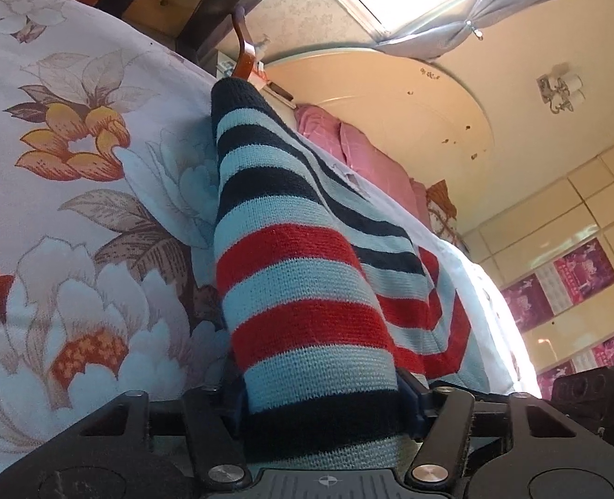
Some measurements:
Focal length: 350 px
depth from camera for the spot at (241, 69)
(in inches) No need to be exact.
35 inches.
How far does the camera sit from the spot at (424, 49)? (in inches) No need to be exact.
53 inches.
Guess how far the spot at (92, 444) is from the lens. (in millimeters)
62 millimeters.
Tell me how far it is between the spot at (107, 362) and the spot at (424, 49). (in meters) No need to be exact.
1.69 meters.
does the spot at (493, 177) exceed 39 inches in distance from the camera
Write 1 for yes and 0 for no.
1
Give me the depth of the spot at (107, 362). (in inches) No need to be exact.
4 inches.
